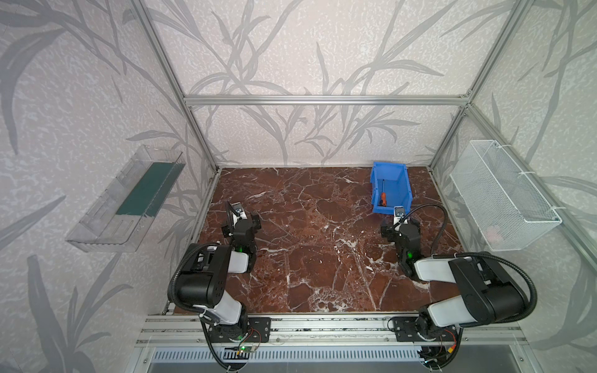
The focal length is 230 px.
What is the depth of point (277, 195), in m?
1.12
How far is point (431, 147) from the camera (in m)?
1.19
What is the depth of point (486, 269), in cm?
50.8
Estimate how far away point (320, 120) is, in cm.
106.9
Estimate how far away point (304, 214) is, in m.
1.05
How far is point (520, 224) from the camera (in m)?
0.62
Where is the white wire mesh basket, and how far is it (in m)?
(506, 208), 0.656 m
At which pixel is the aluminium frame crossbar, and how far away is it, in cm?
(460, 100), 96.0 cm
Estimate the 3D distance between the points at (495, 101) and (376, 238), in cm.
68.9
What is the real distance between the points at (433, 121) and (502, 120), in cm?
28.6
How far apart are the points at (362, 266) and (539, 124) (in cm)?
73.4
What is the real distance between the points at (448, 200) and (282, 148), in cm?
88.4
